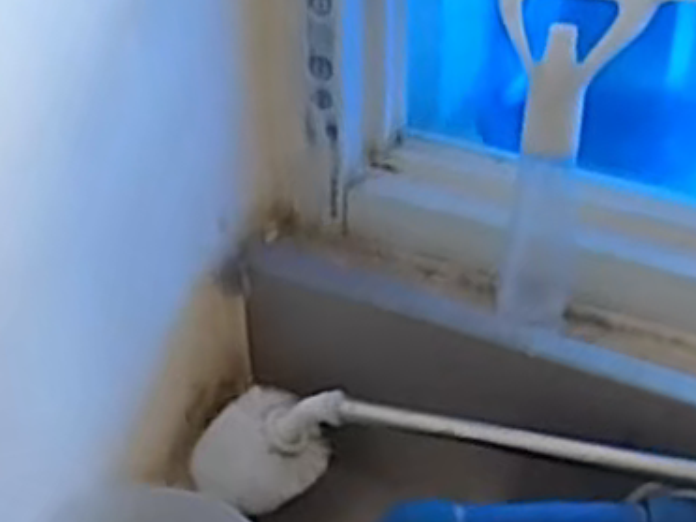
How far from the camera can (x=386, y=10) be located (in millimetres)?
780

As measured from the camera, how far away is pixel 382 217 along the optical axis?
0.835 m

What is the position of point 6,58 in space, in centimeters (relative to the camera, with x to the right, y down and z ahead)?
(-15.9, -9.4, 56.5)

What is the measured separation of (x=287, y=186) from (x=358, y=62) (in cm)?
10.8

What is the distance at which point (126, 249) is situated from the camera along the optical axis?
693 mm

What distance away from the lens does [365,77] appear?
31.14 inches

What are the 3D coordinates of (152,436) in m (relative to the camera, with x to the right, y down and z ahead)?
(-0.124, 0.111, 0.775)

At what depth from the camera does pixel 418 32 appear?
927 mm

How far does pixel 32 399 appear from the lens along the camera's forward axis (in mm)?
642

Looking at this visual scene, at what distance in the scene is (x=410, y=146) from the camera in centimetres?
84.5

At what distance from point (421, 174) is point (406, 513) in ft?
0.860

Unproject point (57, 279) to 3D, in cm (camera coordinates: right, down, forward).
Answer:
(-15.3, 1.0, 64.3)

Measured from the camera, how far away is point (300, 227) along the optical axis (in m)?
0.856

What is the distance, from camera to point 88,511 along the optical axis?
695 mm
